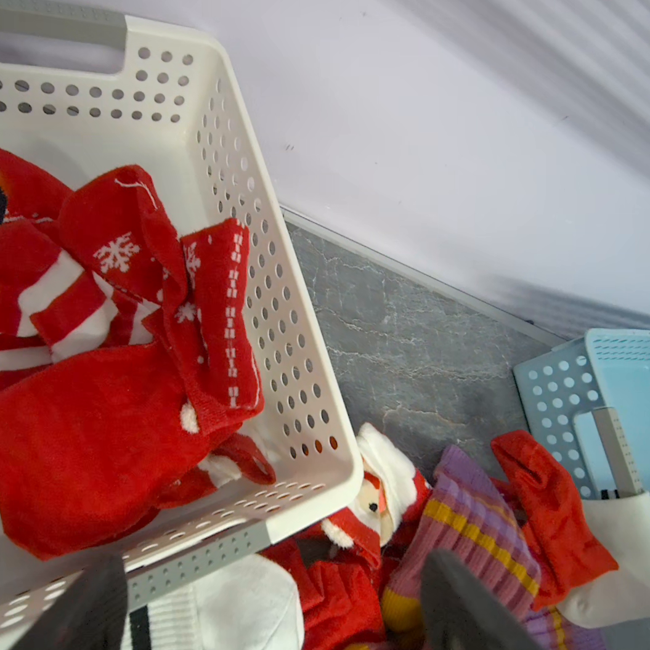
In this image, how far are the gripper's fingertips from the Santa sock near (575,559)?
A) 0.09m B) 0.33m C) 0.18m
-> B
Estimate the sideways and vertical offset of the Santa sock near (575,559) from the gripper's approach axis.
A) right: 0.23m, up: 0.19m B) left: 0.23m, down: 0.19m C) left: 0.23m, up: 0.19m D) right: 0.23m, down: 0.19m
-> D
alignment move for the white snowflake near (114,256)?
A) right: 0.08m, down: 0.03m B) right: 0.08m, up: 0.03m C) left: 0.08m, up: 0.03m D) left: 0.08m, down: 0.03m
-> C
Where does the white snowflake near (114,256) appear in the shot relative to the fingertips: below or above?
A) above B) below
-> A
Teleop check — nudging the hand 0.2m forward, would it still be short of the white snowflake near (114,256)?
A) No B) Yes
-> A
